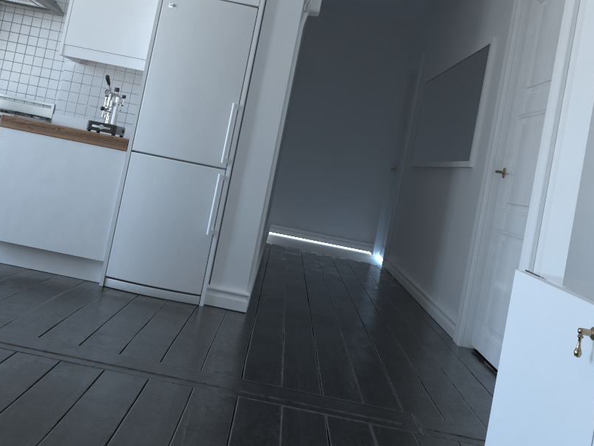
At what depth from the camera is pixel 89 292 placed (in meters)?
3.72

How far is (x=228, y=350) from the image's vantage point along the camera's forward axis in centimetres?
320

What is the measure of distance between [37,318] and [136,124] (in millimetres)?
1314

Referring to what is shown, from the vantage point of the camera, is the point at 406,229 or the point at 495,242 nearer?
the point at 495,242

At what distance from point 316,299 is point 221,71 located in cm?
188

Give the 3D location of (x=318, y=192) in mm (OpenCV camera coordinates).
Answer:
(288, -406, 8791)

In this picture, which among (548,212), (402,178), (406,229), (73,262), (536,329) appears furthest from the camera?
(402,178)

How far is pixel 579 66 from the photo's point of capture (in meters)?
2.66

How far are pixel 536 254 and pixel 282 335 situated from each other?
1389mm

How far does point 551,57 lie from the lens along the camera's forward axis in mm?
3670

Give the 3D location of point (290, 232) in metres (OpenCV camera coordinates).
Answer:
(-0.09, 0.11, 8.81)

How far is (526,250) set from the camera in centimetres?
341

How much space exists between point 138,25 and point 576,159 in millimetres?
2817

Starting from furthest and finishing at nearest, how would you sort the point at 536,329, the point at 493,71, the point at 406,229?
the point at 406,229, the point at 493,71, the point at 536,329

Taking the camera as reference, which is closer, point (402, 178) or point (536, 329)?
point (536, 329)

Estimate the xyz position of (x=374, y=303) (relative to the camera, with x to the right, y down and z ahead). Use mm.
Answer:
(591, 607, 5173)

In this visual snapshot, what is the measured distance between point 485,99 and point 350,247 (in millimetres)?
4406

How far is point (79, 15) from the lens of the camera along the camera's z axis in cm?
411

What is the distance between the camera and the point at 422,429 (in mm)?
2704

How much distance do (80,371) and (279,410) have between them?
0.76m

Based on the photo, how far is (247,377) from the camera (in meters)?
2.88

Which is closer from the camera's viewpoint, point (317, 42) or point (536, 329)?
point (536, 329)

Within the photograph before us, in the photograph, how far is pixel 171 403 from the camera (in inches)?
95.7
